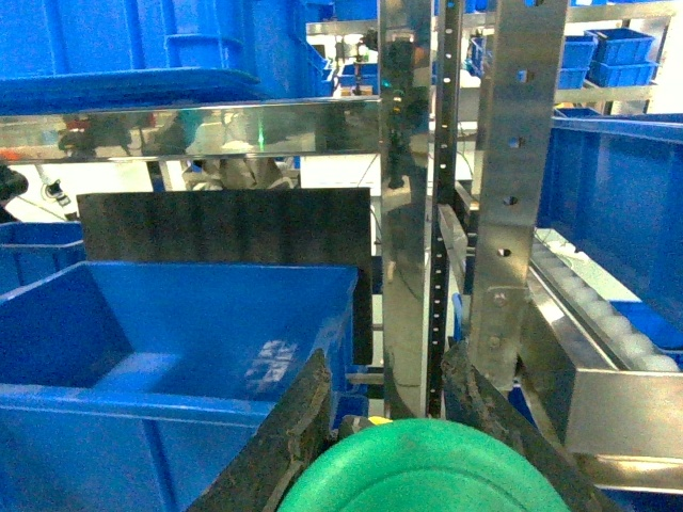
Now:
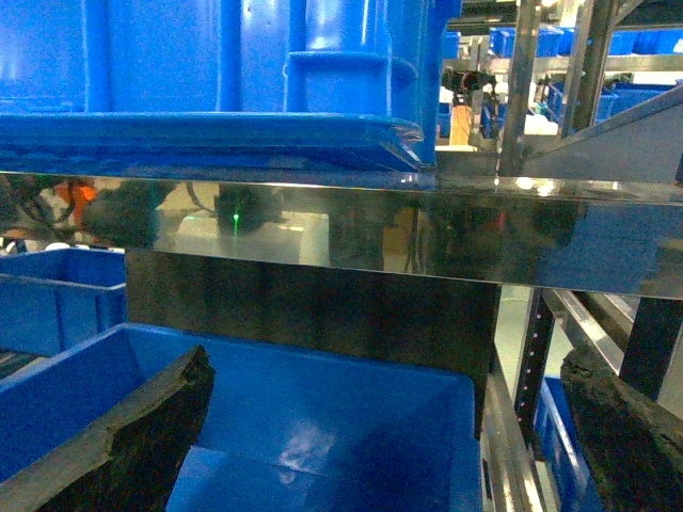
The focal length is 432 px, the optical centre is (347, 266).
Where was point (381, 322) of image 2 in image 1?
[288, 234]
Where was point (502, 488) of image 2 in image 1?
hidden
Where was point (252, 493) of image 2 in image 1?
[205, 375]
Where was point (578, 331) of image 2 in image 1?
[446, 233]
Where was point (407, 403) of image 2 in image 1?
[313, 292]
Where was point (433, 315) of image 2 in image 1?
[325, 224]
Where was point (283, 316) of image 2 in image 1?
[213, 239]
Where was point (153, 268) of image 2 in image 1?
[102, 213]
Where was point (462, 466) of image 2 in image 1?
[334, 308]
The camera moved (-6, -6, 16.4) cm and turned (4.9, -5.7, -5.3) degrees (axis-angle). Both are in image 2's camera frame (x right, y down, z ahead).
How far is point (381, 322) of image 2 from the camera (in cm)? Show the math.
Match in image 1: (288, 234)
Lens distortion: small
Without the rotation = (288, 234) rotated by (-4.9, 5.7, 5.3) degrees = (333, 268)
Parallax in y = 268 - 322 = -54 px
Pixels from centre = 268 - 266 = 2 px
Depth = (focal length * move down - pixels from centre * move ahead) / parallax = (432 * (-6) - 2 * 16.4) / (-54) = (-2592 - 32.8) / (-54) = -2624.8 / (-54) = 48.6 cm
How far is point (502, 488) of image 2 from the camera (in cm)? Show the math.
Match in image 1: hidden, so can't triangulate
Depth ~ 53.1 cm
